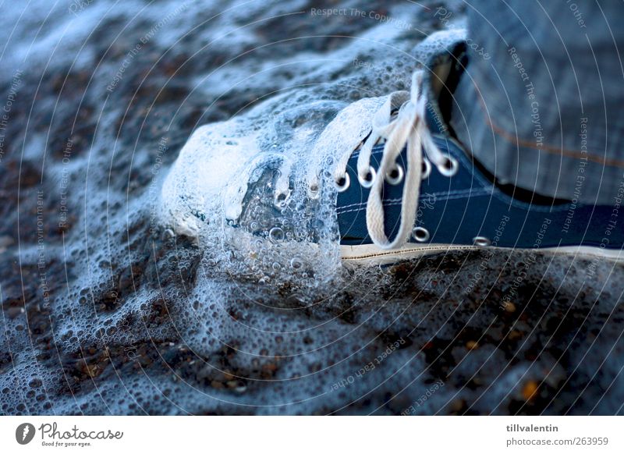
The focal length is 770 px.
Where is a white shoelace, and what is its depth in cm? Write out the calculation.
Location: (392, 149)
Edges: (380, 247), (414, 72)
Size in pixels = √((414 − 380)² + (247 − 72)²) = 178 px
Actual size ≈ 9.5 cm
Distance from the camera = focal length × actual size / size in pixels = 770 × 9.5 / 178 = 41.1 cm
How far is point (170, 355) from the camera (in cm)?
45.0
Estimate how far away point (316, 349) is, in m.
0.445
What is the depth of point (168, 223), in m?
0.499
